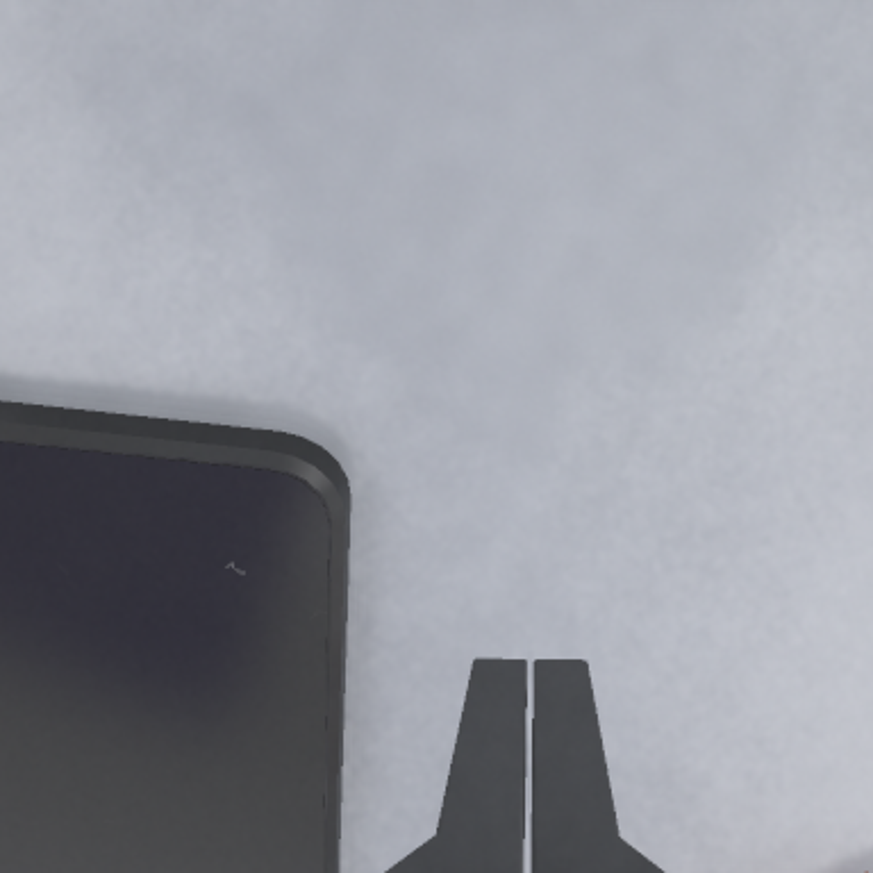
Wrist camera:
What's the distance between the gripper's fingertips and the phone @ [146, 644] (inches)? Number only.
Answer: 2.6
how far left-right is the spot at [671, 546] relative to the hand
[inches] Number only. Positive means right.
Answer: +0.8
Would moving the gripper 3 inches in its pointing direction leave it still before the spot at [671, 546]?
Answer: no
